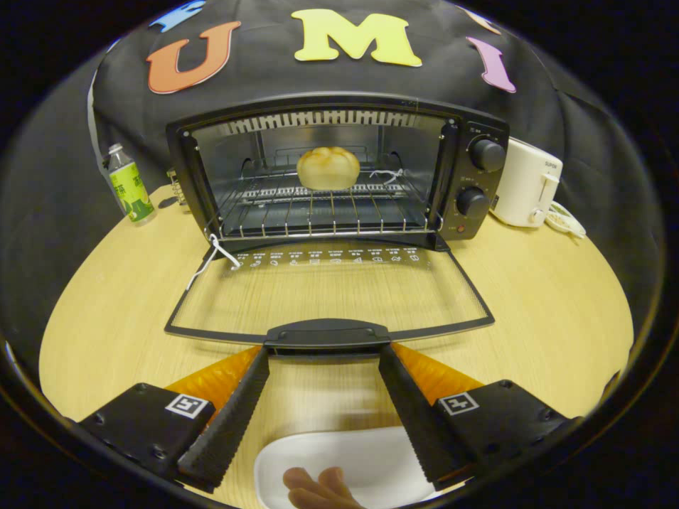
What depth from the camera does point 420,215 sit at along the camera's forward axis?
25.1 cm

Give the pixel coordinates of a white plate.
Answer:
(361, 461)

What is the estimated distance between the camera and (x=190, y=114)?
0.451 feet

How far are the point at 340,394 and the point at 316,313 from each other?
0.085 metres

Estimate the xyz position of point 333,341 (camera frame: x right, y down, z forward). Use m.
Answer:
(-0.003, 0.063, 0.138)

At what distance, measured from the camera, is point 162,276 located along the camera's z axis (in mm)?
240

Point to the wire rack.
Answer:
(318, 208)

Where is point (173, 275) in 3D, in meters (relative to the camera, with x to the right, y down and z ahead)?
(-0.209, 0.028, 0.241)

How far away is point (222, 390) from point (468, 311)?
8.59 inches

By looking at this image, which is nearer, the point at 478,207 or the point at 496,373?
the point at 496,373

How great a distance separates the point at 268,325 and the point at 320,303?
53mm

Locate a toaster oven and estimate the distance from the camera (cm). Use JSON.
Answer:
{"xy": [338, 173], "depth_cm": 21.7}

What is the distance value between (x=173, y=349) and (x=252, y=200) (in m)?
0.238

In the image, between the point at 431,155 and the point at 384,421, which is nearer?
the point at 384,421

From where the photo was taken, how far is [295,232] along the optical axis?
0.823 feet

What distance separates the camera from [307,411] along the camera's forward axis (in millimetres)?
132

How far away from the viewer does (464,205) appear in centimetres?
21.1

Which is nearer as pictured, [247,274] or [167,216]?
[247,274]

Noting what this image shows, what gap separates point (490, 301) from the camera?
0.208 meters

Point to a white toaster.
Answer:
(525, 184)

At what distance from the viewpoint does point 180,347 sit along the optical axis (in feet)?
0.541

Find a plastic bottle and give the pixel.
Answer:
[130, 184]

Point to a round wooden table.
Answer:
[538, 298]
